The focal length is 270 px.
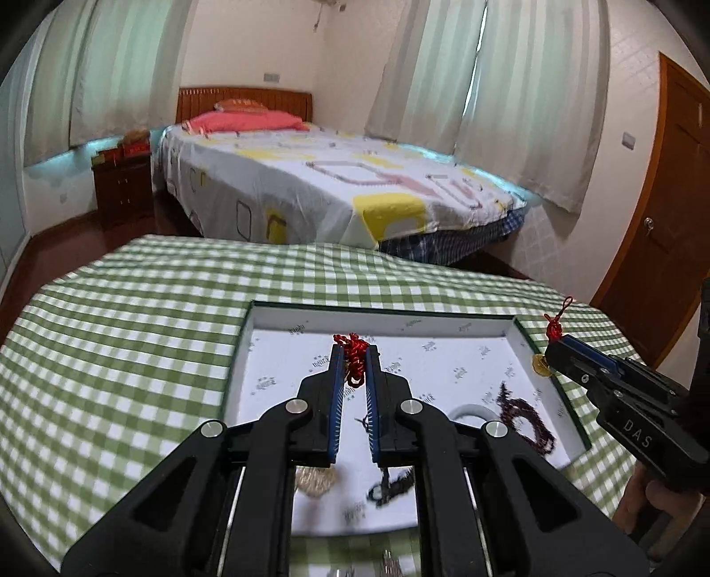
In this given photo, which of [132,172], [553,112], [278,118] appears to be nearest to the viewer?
[553,112]

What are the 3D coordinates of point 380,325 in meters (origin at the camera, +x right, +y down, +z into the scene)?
(0.028, 0.043, 0.298)

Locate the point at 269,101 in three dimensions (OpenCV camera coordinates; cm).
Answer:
(-79.6, -171.5, 203.4)

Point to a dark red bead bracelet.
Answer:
[526, 420]

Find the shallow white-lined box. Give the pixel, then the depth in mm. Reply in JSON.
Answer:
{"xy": [377, 315], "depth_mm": 292}

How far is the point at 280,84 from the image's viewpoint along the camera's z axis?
203.7 cm

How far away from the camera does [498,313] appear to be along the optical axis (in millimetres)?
382

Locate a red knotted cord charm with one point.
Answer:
[355,362]

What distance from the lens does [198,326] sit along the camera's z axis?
26.3 centimetres

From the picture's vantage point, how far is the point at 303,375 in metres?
0.24

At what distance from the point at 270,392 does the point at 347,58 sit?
2.79 meters

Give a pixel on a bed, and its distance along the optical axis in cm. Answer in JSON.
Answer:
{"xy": [311, 178], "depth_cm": 55.7}

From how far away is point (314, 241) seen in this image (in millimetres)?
548

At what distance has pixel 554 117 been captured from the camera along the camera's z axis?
1.02 m

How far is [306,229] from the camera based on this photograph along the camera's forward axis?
1.830 feet

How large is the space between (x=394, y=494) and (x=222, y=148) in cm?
109.2

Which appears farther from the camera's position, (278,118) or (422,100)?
(278,118)

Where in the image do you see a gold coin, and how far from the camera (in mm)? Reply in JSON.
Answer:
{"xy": [540, 365], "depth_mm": 160}

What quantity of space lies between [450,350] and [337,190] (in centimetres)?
37.5

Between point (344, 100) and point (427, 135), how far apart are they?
3.321 feet

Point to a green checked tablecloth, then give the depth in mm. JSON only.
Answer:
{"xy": [133, 333], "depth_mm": 227}

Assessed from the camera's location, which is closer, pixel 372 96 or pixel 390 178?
pixel 390 178

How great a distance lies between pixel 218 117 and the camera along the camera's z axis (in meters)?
1.50
